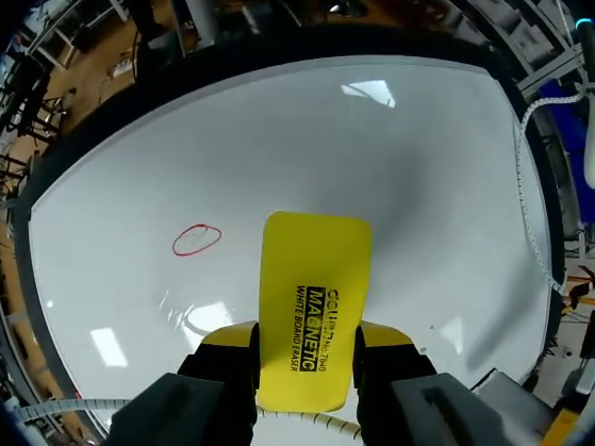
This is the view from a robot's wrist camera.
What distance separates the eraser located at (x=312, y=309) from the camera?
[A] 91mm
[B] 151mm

A

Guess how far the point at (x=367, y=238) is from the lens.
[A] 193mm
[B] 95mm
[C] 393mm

B

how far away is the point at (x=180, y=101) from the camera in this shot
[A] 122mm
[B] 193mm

B

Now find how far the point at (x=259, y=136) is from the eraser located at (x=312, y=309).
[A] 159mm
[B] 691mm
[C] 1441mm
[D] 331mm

A

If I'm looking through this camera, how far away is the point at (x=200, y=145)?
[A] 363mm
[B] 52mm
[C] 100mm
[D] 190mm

D

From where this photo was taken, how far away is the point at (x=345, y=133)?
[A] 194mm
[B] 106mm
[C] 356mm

A

